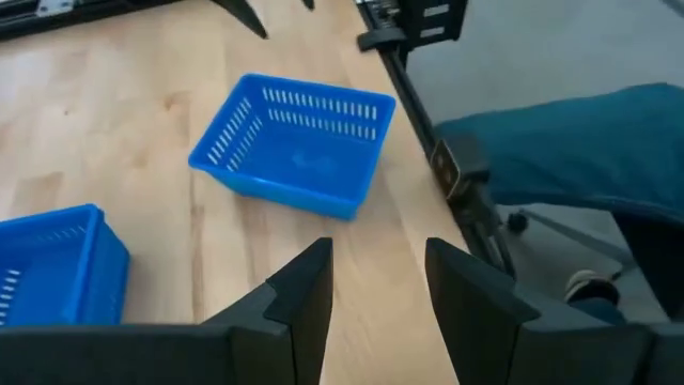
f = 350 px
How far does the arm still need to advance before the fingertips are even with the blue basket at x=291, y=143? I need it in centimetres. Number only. 25.3
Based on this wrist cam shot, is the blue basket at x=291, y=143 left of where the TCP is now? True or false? true
